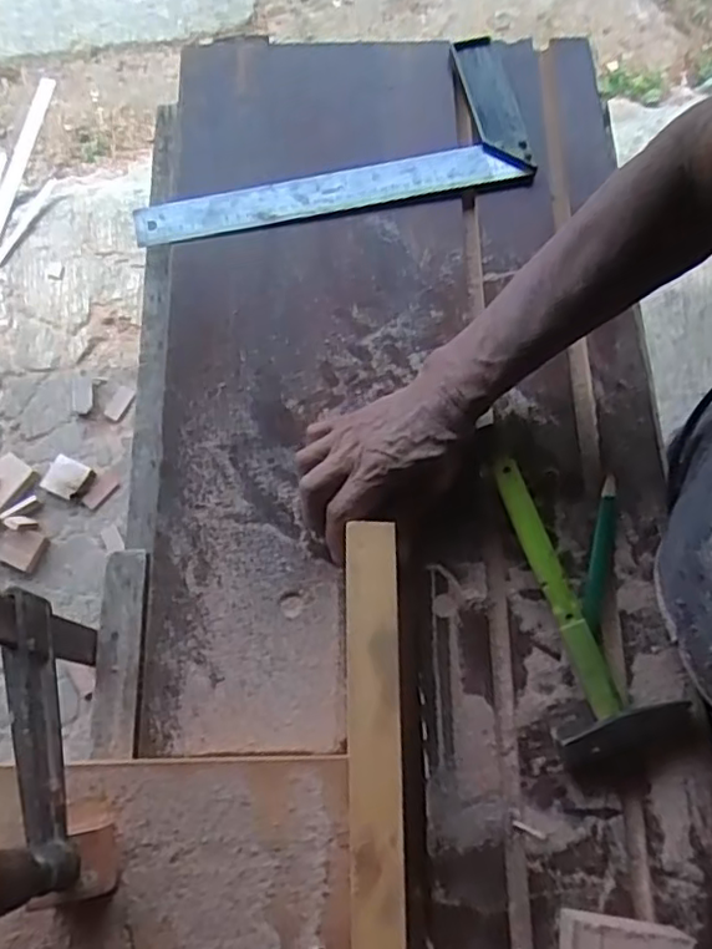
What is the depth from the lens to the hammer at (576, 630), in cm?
52.9
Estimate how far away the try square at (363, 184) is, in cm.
66.7
